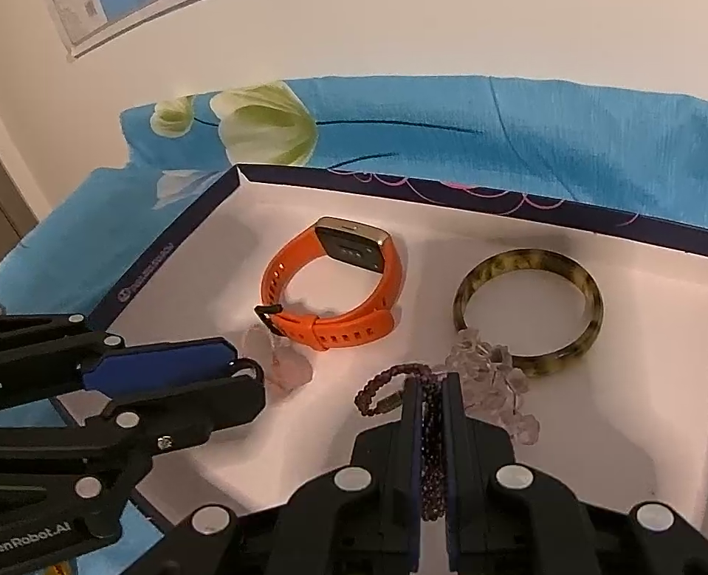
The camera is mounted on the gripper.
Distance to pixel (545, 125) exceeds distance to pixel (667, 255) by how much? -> 72 mm, approximately.
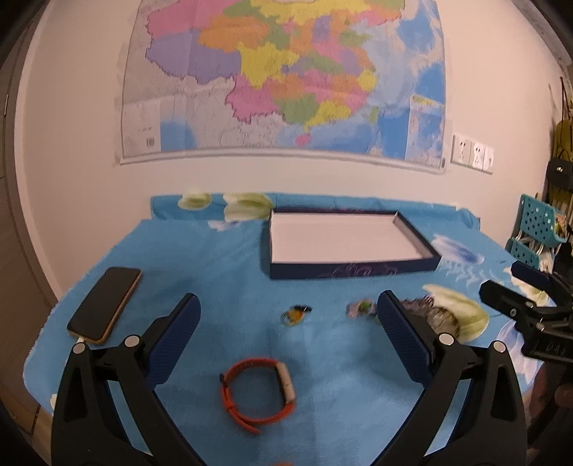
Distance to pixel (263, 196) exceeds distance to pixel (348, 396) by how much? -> 367 mm, approximately.
